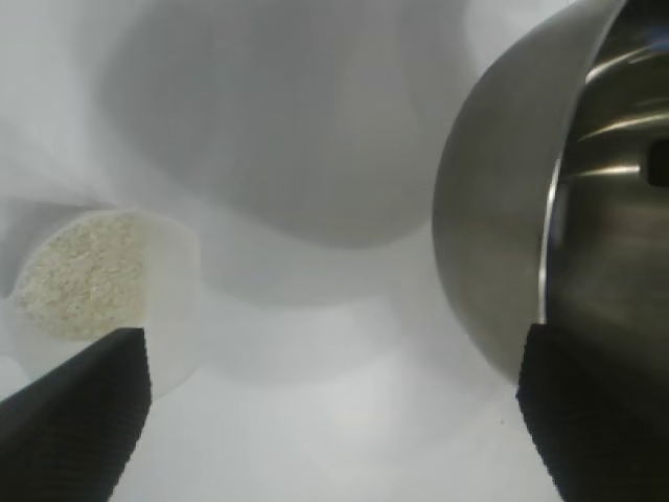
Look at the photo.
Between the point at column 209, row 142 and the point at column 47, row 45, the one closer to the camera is the point at column 47, row 45.
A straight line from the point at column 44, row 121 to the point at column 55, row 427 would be 21cm long.
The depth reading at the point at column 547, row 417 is 11cm.
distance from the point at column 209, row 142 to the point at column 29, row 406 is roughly 23cm
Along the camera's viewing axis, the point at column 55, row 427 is 9cm out.
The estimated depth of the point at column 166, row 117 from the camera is 28cm.
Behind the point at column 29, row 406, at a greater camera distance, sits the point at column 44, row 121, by 17cm.
